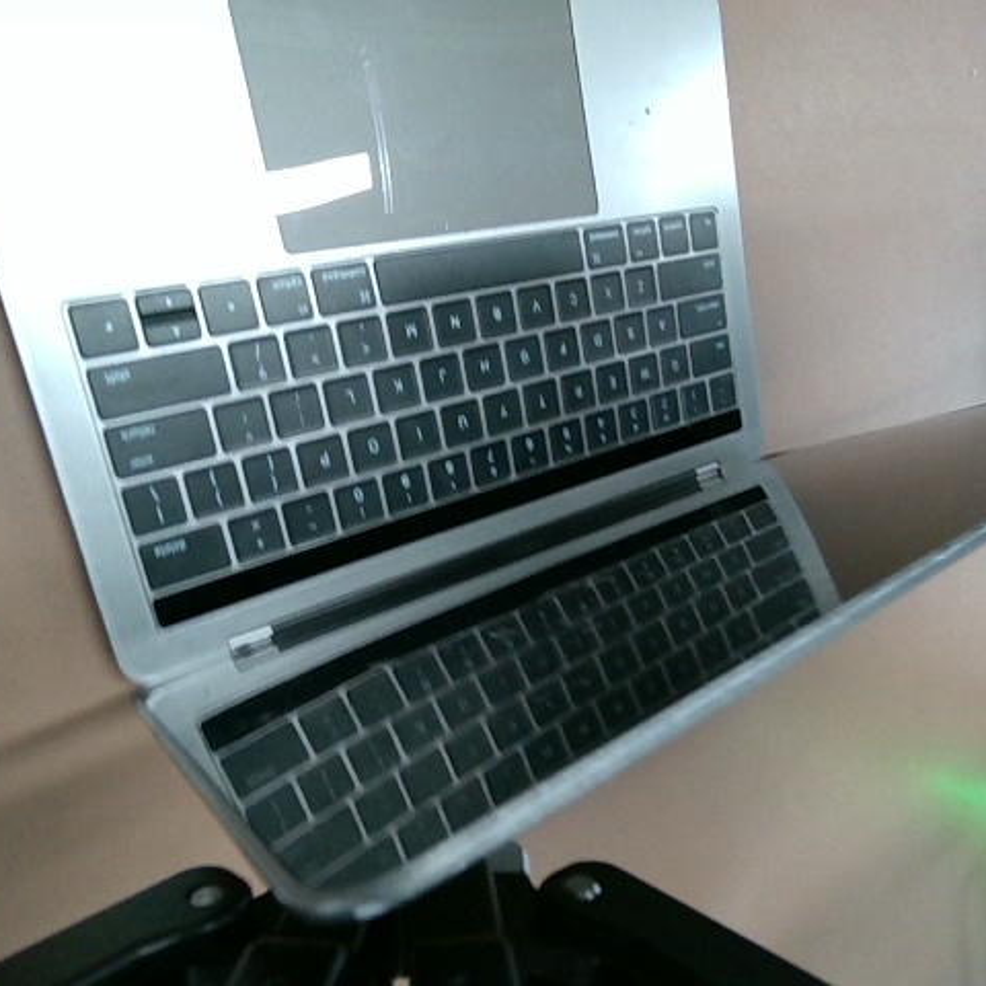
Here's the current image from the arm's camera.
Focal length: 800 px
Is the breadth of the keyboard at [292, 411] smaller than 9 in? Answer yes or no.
yes
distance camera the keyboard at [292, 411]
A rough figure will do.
27 cm
